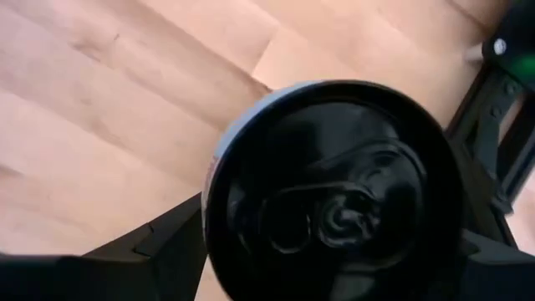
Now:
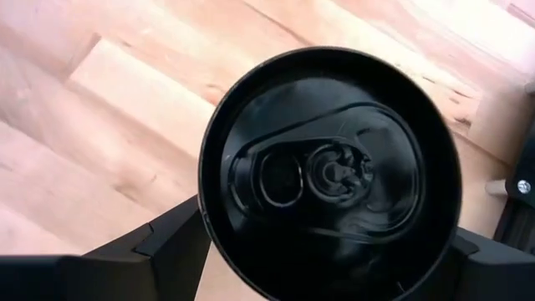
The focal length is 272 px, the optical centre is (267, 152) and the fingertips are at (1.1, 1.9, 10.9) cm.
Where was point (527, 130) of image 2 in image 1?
out of view
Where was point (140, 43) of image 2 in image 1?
out of view
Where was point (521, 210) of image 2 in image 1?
[490, 74]
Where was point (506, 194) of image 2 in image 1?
[482, 58]
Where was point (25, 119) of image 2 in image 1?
out of view
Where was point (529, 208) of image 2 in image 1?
[500, 71]
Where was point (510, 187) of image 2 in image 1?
[486, 49]
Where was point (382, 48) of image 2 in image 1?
out of view
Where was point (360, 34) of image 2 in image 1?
out of view
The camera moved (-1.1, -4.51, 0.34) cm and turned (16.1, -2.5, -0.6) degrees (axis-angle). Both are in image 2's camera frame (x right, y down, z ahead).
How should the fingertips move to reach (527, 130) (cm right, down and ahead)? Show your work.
In image 1: out of view, so can't triangulate
Estimated depth ~ 22.6 cm
Right of the camera ~ 22.0 cm
Down from the camera ~ -1.8 cm
From the fingertips = (right, down, depth) - fingertips = (22.0, -1.8, 22.6) - (1.1, 1.9, 10.9) = (20.9, -3.7, 11.7) cm
Between the fingers? no
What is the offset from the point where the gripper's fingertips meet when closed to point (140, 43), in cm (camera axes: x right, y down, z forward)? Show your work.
In image 1: out of view, so can't triangulate
Estimated depth ~ 21.8 cm
Right of the camera = (x - centre x) * depth / focal length = (140 - 267) * 21.8 / 272 = -10.2 cm
Down from the camera = (y - centre y) * depth / focal length = (43 - 152) * 21.8 / 272 = -8.7 cm
From the fingertips = (right, down, depth) - fingertips = (-10.2, -8.7, 21.8) - (1.1, 1.9, 10.9) = (-11.3, -10.6, 10.9) cm
Between the fingers? no
